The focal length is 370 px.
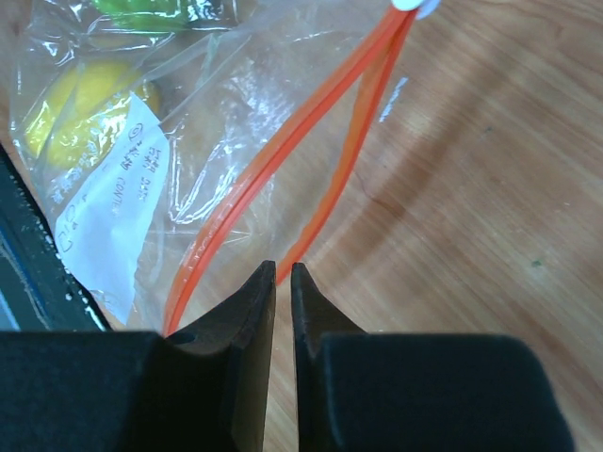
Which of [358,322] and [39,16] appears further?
[39,16]

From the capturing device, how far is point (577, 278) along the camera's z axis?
6.37 inches

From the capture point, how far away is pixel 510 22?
6.66 inches

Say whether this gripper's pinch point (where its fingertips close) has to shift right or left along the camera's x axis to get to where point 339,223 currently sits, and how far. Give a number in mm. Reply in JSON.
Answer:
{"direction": "right", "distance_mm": 30}

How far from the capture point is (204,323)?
0.280 ft

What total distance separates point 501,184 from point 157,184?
0.522 feet

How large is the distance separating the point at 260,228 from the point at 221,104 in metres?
0.090

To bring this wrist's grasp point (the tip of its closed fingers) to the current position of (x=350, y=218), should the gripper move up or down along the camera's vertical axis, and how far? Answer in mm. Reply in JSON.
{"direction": "up", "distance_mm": 22}

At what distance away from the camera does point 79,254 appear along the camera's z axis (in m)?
0.188

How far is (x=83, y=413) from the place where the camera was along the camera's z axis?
3.0cm

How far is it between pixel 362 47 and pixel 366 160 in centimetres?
7.8

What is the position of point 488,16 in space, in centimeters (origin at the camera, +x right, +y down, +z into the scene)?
(9.1, -9.9, 17.3)

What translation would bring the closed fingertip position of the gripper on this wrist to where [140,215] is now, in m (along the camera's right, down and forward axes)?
(-0.067, -0.023, 0.020)

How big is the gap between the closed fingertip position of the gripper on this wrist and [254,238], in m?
0.100

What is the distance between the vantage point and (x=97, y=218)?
0.580ft

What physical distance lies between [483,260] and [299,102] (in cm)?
13.6

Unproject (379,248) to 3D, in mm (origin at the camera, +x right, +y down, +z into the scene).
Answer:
(45, 14, 205)

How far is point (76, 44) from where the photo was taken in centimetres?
32.9

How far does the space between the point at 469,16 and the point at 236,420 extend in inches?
7.87

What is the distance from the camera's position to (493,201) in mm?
176

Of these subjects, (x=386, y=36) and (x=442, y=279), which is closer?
(x=386, y=36)

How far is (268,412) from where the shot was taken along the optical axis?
0.814 ft

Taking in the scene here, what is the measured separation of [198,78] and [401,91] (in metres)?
0.144

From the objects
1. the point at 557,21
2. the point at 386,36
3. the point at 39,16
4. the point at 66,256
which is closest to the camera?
the point at 386,36

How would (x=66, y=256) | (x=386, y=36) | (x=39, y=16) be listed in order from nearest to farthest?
(x=386, y=36), (x=66, y=256), (x=39, y=16)

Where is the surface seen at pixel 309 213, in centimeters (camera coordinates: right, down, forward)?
(0.7, -0.6, 22.5)

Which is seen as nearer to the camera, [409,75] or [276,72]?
[409,75]
